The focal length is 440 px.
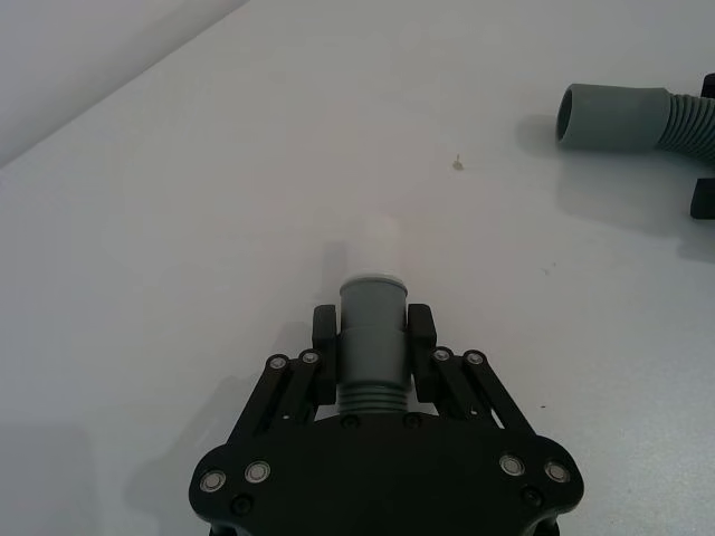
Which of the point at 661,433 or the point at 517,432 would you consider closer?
the point at 517,432

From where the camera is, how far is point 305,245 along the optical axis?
0.203 metres

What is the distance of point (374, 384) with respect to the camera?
0.466ft

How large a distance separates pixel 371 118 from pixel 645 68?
162 millimetres

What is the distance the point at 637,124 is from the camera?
0.201m

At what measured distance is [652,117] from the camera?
0.198m

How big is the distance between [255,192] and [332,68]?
0.302 feet

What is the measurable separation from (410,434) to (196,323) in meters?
0.122

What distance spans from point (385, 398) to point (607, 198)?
14.8cm

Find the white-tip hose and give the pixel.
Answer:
(369, 297)

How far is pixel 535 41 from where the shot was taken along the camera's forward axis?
263 mm

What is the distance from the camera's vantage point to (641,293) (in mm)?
184

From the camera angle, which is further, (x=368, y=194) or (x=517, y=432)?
(x=368, y=194)

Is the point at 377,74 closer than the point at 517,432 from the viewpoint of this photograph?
No

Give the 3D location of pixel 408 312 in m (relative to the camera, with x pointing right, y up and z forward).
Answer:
(0.019, -0.015, 0.160)

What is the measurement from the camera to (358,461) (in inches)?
3.71

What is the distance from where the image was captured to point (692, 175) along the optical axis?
211mm

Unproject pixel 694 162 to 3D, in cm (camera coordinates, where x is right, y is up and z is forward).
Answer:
(16.7, 5.3, 21.5)
